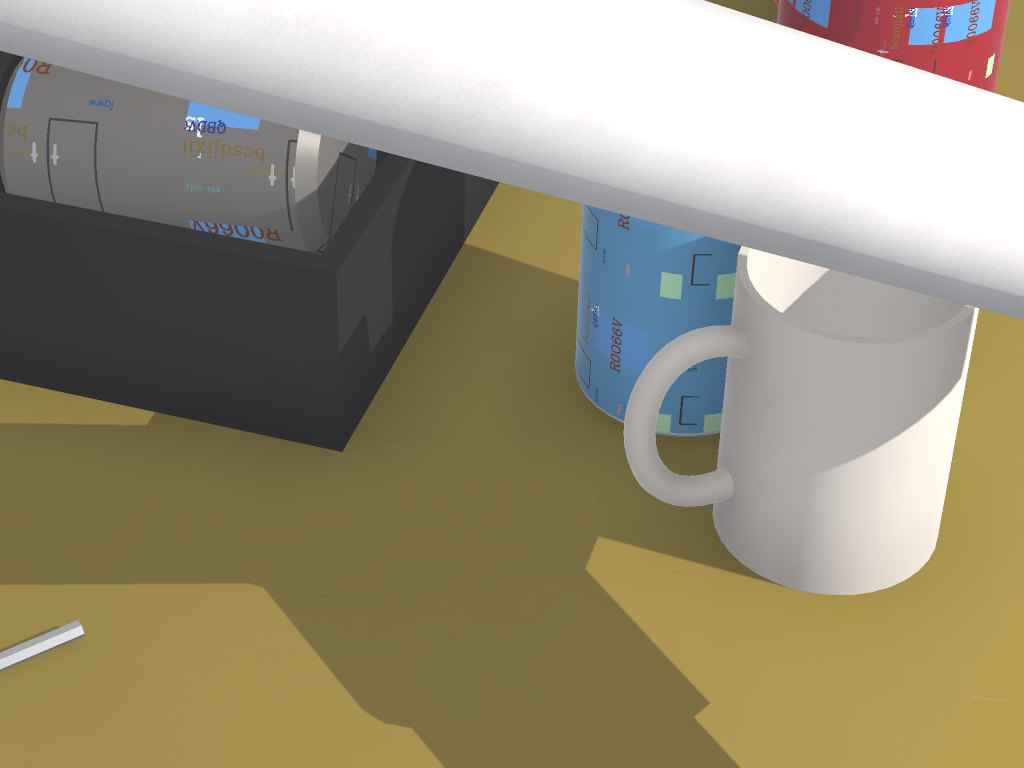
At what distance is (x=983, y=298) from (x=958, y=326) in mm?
124

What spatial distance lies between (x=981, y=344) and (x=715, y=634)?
0.191 meters

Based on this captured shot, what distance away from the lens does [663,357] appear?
688 millimetres

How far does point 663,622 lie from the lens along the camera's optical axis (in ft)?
2.342

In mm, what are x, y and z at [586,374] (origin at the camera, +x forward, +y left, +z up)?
(794, -26, 3)

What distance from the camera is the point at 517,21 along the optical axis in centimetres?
47.2

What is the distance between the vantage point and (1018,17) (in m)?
1.038

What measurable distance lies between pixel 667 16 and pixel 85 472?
1.130 ft

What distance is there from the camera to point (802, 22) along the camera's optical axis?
2.818 feet

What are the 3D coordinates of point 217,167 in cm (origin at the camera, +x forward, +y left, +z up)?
(79.8, 10.4, 7.7)

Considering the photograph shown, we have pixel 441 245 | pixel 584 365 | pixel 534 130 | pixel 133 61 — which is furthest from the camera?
pixel 441 245

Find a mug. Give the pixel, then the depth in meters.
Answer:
(819, 424), 0.686 meters

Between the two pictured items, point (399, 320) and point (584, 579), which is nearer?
point (584, 579)

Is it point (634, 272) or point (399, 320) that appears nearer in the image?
point (634, 272)

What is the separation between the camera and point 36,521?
746 mm

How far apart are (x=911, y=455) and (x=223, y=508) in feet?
0.747

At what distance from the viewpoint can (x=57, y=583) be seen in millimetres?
722

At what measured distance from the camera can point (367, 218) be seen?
0.758 meters
